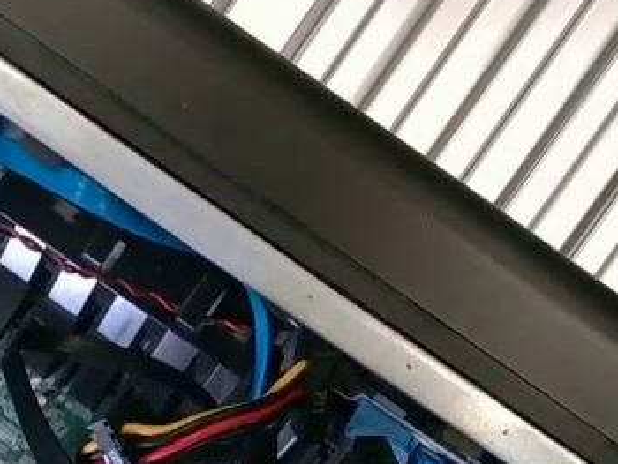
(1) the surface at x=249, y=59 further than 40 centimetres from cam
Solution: no
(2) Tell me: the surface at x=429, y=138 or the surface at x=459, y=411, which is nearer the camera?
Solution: the surface at x=459, y=411
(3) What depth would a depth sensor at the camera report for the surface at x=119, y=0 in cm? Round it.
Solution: 16 centimetres
